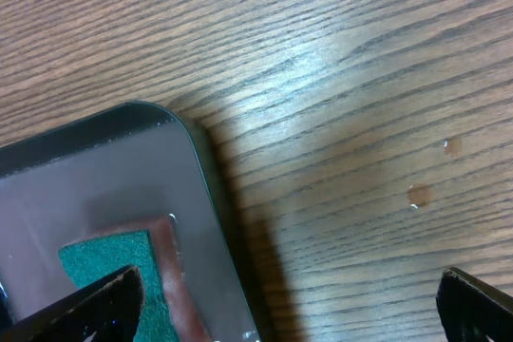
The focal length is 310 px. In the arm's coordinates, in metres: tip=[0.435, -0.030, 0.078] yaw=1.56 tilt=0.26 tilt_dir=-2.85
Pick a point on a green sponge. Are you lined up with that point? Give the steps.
Green sponge: at (92, 257)
Where the gripper would land: (301, 204)
Gap right in the picture: about -0.120 m
Gap up in the picture: about -0.030 m
Picture right, in the arm's axes = (cos(yaw), sin(yaw)) = (cos(1.56), sin(1.56)) = (0.011, 1.000)
Picture up, in the arm's axes = (-sin(yaw), cos(yaw)) = (-1.000, 0.011)
Move = gap right * picture right + gap up * picture up = -0.120 * (0.011, 1.000) + (-0.030) * (-1.000, 0.011) = (0.029, -0.120) m
Target = tip + move = (0.435, -0.030) + (0.029, -0.120) = (0.464, -0.150) m
Length of the move = sqrt(0.029^2 + (-0.120)^2) = 0.123 m
Lined up (within 0.02 m)? 0.123 >= 0.02, so no
